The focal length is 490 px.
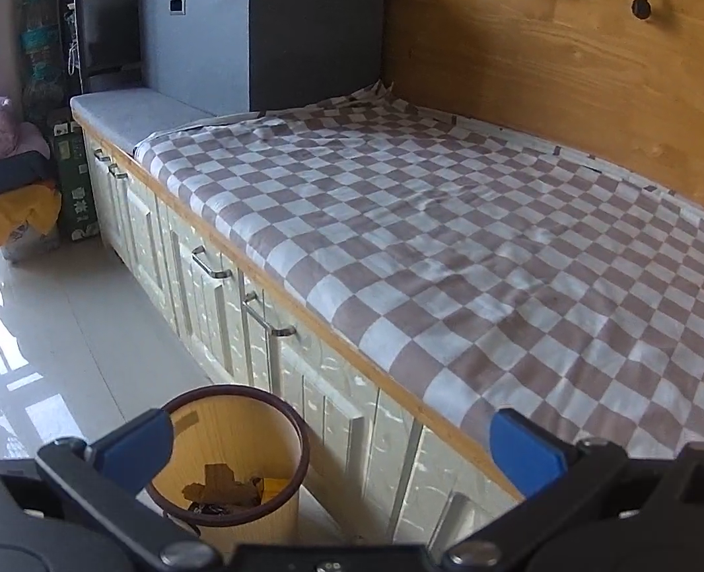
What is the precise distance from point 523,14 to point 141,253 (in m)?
1.020

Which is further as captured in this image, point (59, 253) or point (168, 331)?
point (59, 253)

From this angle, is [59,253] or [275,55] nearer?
[275,55]

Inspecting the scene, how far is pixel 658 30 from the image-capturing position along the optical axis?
60.3 centimetres

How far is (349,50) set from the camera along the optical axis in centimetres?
99.6

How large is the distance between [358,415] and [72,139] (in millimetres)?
1426

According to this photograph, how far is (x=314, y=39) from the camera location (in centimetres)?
92.4

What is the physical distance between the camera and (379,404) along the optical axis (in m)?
0.523

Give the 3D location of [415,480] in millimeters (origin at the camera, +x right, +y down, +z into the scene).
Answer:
(72, 217, 519)

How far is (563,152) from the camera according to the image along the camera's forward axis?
825mm

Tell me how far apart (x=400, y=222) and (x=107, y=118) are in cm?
84.0

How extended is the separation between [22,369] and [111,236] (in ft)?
1.721

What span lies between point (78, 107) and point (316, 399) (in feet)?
3.732

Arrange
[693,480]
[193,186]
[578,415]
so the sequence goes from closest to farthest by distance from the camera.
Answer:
[693,480], [578,415], [193,186]

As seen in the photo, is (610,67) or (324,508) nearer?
(610,67)

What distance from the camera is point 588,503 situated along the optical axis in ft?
0.220

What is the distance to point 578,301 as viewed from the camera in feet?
1.571

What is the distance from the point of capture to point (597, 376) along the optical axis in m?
0.386

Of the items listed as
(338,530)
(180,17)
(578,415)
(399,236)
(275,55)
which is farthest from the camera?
(180,17)

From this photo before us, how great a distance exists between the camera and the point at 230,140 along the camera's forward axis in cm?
82.0

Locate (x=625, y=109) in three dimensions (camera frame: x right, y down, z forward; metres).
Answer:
(0.469, -0.302, 0.710)

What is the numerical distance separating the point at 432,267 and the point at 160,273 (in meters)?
0.751

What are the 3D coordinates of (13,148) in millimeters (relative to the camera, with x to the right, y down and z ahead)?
(-1111, -458, 1297)
